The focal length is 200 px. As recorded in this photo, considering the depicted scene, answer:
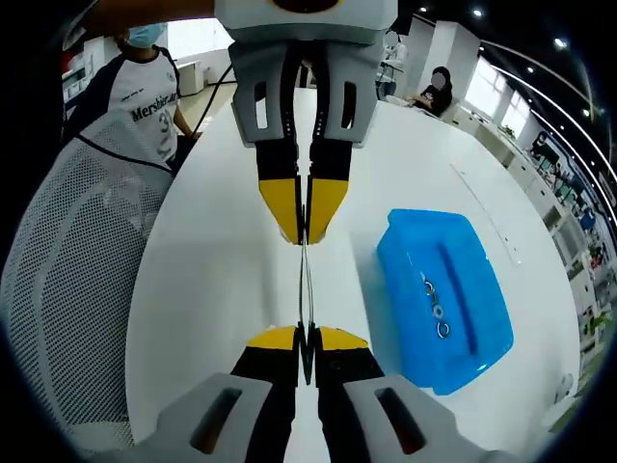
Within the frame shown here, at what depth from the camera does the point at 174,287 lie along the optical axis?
6.23 inches

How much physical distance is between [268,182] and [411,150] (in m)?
0.410

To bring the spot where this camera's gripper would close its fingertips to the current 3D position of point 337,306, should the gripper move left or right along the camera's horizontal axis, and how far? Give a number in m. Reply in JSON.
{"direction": "right", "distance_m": 0.020}

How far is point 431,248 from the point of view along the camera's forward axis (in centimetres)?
22.5

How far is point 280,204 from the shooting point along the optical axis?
4.53 inches

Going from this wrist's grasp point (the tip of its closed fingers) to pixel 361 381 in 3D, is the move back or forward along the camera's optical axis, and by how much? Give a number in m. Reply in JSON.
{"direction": "back", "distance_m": 0.070}

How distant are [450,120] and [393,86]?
5.621ft

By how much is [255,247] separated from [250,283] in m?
0.039

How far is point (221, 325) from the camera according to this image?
0.486 ft

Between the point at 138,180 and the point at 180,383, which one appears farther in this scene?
the point at 138,180

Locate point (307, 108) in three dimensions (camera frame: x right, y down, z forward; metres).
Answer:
(-0.009, -0.331, 0.458)

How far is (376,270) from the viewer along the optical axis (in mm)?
200

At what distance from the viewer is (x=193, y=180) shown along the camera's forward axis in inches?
9.74

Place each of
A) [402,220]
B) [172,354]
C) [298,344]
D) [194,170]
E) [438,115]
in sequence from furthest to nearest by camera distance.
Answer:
1. [438,115]
2. [194,170]
3. [402,220]
4. [172,354]
5. [298,344]

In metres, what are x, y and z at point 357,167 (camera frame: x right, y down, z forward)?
(0.075, -0.110, 0.309)

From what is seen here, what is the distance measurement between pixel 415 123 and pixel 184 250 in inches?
28.49

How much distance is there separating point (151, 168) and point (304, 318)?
275 mm

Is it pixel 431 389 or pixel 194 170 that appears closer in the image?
pixel 431 389

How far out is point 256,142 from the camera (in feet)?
0.323

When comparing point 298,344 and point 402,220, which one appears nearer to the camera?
point 298,344

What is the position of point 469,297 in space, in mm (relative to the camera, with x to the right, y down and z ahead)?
(186, 72, 176)

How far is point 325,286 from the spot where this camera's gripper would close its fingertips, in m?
0.061

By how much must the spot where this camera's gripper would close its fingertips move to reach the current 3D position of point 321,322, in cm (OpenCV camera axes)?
(0.5, 1.2, 3.7)

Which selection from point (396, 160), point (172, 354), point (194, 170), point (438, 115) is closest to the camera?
point (172, 354)

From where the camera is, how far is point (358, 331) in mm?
161

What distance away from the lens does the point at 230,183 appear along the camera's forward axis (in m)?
0.250

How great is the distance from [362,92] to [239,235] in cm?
17.3
